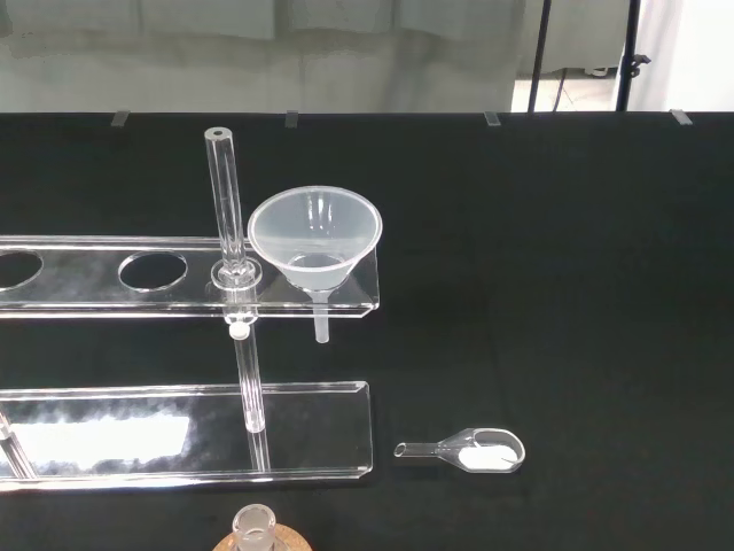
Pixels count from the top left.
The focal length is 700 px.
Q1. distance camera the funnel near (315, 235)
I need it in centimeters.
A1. 50.2 centimetres

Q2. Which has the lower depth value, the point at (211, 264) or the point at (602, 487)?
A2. the point at (211, 264)

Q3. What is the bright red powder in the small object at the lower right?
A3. The powder-like material there is white, not red, and what it is can't be told from the photo.

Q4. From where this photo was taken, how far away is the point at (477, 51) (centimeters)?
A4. 124.3 centimetres

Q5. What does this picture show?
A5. A clear rack holding a translucent funnel stands on a black-covered surface, with a small clear scoop containing something white to its right and a glass neck above a round cork-like base at the bottom edge.

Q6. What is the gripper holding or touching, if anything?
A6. No gripper is visible in the photo, and nothing is seen being held.

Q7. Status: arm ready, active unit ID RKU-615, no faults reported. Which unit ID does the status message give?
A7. The status message gives the unit ID RKU-615.

